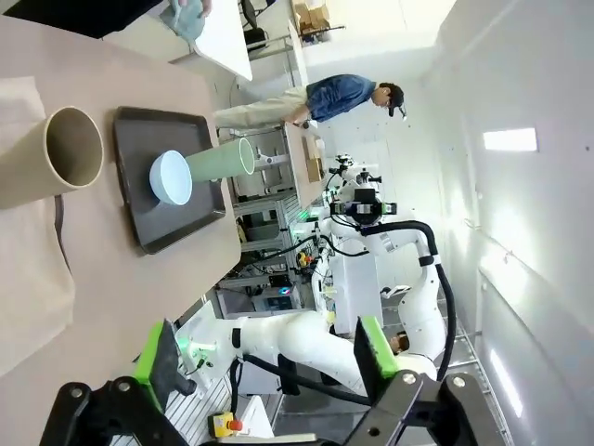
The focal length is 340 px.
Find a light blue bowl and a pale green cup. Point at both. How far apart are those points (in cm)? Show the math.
Light blue bowl: at (170, 176), depth ≈ 63.6 cm
Pale green cup: at (227, 160), depth ≈ 73.7 cm
Difference in the image plane ≈ 11.0 cm
Depth difference = 73.7 − 63.6 = 10.1 cm
Distance = √(difference in the image plane² + depth difference²) = √(11.0² + 10.1²) = 14.9 cm
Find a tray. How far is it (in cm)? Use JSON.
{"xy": [145, 132], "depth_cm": 65.1}
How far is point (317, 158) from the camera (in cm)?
328.7
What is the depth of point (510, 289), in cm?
281.1
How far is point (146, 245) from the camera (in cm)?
61.0
